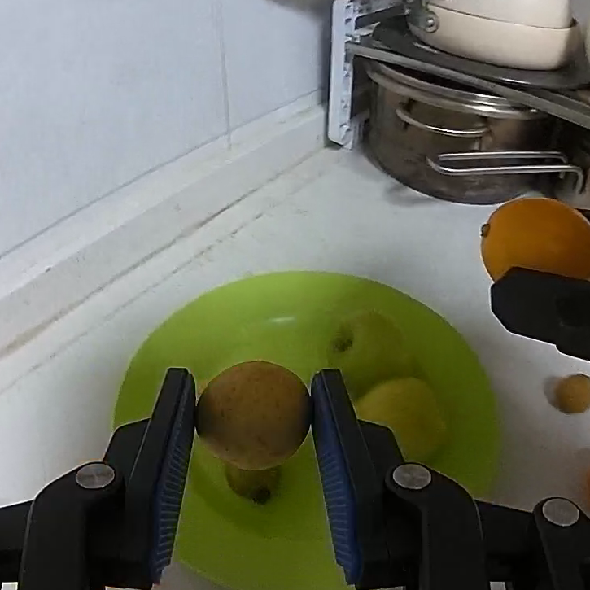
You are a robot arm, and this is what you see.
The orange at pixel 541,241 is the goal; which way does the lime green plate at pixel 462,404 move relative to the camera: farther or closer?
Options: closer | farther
closer

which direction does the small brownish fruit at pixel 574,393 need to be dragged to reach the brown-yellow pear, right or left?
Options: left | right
left

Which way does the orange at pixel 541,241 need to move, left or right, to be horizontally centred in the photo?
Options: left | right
left

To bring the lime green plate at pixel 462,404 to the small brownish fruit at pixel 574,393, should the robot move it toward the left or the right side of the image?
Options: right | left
right

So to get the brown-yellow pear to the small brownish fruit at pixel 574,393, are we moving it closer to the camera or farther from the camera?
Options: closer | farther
farther

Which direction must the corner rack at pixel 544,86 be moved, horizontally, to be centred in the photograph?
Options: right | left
left

